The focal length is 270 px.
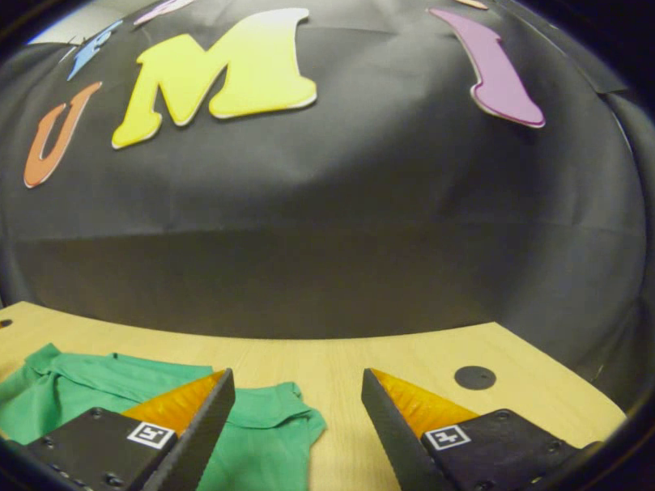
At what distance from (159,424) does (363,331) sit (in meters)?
0.318

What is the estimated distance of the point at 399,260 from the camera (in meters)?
0.319

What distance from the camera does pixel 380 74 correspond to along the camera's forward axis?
0.270 m

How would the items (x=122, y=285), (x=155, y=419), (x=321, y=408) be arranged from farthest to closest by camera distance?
(x=122, y=285) → (x=321, y=408) → (x=155, y=419)

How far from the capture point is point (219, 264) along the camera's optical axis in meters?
0.310

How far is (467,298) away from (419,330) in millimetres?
92

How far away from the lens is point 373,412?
10.6 centimetres

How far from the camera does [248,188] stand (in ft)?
0.949

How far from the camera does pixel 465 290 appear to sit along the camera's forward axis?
34.0 centimetres

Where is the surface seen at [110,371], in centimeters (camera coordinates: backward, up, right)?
(-19.2, -17.0, -25.9)

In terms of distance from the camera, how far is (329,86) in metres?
0.277

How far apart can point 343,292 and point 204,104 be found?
1.175 feet

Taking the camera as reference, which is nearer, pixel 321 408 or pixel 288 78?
pixel 321 408

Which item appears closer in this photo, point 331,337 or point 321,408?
point 321,408

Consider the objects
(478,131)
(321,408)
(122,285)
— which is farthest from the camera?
(122,285)

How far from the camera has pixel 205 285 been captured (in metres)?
0.318

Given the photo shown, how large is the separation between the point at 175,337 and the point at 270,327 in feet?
0.530

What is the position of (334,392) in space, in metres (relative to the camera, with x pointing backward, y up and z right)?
(-0.234, -0.176, 0.012)

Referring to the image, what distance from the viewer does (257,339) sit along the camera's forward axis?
349 millimetres

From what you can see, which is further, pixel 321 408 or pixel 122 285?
pixel 122 285

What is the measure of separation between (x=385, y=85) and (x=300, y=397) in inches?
16.88

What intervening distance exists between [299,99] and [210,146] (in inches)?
5.22

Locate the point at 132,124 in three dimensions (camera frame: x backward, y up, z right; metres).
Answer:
(-0.289, 0.237, -0.309)
